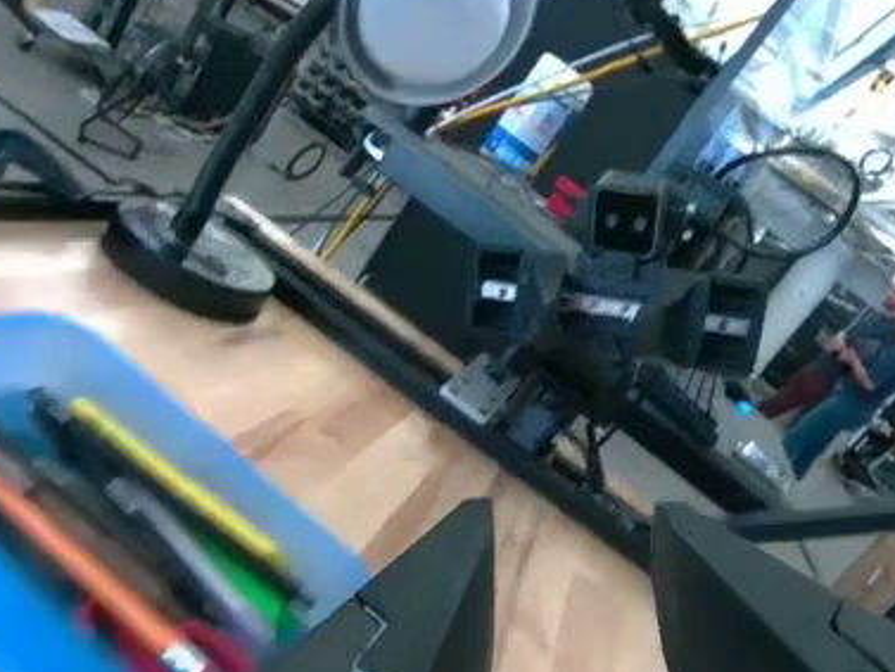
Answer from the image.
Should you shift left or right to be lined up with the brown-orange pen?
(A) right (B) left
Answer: (B)
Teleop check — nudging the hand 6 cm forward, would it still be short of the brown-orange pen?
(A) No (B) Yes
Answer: (B)
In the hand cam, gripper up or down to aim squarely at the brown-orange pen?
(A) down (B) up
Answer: (A)
